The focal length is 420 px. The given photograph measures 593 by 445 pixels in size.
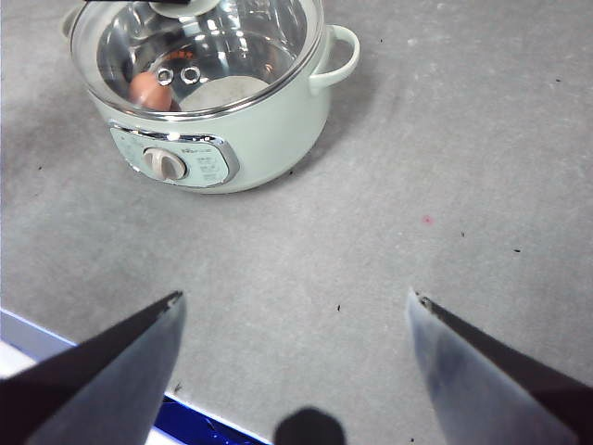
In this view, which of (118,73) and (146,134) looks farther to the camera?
(118,73)

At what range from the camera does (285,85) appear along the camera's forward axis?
0.358 metres

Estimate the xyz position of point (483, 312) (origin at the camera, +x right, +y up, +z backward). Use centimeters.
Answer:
(16.5, -8.5, -38.6)

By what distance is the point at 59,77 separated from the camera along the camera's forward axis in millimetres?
562

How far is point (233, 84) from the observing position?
1.658 ft

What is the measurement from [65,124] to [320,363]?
425mm

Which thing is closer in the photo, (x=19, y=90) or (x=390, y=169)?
(x=390, y=169)

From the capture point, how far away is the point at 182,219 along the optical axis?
1.483 feet

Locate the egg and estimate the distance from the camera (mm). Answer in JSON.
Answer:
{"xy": [149, 90], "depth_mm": 427}

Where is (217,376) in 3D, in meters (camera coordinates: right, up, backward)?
(-0.078, -0.139, -0.375)

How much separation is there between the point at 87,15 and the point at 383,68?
0.338m

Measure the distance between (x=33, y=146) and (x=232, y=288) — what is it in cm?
31.7

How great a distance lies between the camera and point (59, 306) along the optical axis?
413 mm

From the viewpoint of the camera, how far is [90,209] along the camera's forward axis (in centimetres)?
46.3

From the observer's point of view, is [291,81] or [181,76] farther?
[181,76]

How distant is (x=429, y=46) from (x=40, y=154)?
1.657 ft

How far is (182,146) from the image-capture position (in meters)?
0.360

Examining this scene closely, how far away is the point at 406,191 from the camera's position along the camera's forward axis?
0.452 m
